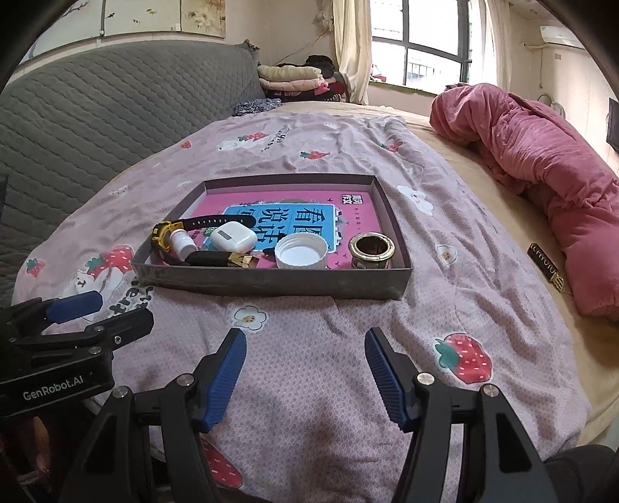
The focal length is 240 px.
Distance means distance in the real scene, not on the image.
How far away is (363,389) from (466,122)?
35.36 inches

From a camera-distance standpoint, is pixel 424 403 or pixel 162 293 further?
pixel 162 293

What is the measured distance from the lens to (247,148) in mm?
583

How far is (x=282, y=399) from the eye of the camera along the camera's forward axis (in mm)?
156

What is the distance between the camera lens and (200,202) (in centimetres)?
37.3

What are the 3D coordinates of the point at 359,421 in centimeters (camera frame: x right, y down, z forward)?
(3.6, 10.5, 14.0)

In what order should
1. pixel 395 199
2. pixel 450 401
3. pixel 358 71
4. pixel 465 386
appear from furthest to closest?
pixel 358 71 → pixel 395 199 → pixel 465 386 → pixel 450 401

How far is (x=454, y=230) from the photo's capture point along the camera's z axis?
31.0 centimetres

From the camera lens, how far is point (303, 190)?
38.0 cm

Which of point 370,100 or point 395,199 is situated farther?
point 370,100

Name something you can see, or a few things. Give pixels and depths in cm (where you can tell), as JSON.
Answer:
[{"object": "pink printed liner", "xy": [279, 201], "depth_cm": 35.5}, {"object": "rolled pink quilt", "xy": [542, 170]}, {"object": "white cap", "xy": [302, 252], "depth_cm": 23.0}, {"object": "brass-rimmed metal fitting", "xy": [371, 249]}, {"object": "shallow grey tray", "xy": [270, 284], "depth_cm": 21.7}]

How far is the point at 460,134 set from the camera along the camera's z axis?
2.152 ft

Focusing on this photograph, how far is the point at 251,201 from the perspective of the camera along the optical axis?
0.365 m

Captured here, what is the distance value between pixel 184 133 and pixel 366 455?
3.922 feet

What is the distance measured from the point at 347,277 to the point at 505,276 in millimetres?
226

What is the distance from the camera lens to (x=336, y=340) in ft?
0.643

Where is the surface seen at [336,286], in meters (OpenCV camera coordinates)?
(0.026, 0.014, 0.212)

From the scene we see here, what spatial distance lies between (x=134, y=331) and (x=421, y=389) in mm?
153
